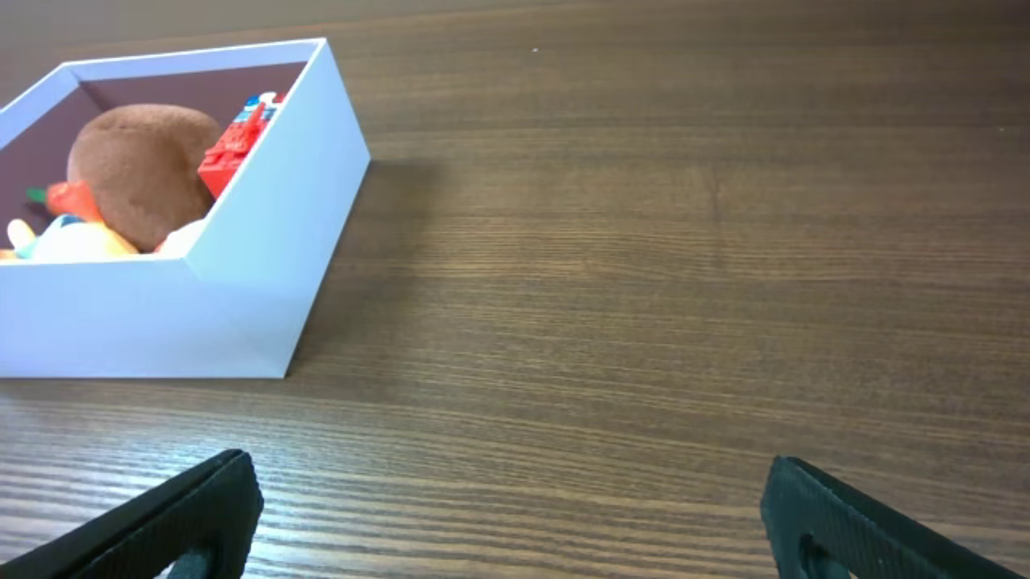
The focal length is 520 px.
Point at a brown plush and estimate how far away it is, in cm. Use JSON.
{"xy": [140, 145], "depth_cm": 28.3}
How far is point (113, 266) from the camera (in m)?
0.202
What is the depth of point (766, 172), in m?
0.330
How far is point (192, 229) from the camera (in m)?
0.289
